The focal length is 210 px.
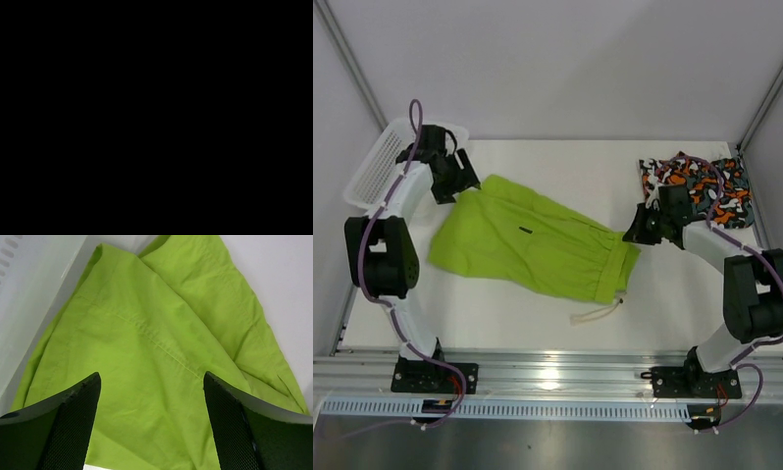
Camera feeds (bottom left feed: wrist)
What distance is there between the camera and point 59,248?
0.200 metres

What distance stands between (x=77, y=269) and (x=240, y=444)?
0.698 ft

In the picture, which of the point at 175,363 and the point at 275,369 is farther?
the point at 275,369

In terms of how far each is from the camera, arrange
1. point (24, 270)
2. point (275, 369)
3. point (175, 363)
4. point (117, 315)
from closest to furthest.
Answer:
point (24, 270), point (117, 315), point (175, 363), point (275, 369)

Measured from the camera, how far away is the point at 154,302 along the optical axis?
0.814 feet

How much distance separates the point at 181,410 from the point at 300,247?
298 mm

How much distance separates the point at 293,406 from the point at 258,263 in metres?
0.275

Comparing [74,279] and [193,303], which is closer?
[74,279]

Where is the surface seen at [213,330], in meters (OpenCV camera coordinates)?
(0.080, -0.030, 0.290)

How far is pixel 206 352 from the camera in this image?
0.300 metres

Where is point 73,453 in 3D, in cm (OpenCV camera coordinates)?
(-4.0, 4.9, 9.8)

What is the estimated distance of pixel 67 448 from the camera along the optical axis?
9.1 cm

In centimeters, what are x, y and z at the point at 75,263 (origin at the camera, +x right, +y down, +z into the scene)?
(-8.4, -9.2, 21.0)

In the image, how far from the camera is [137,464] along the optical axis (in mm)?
321

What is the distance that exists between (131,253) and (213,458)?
0.352 m

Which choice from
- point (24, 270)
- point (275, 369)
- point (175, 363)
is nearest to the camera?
point (24, 270)

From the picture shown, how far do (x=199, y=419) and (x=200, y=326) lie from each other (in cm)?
15.5

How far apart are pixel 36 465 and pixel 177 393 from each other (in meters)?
0.249

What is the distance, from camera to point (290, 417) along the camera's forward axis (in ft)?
0.221

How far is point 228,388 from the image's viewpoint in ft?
0.354

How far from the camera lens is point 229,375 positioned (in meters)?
0.313

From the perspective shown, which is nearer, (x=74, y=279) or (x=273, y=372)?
(x=74, y=279)

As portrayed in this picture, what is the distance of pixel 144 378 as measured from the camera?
0.916 ft
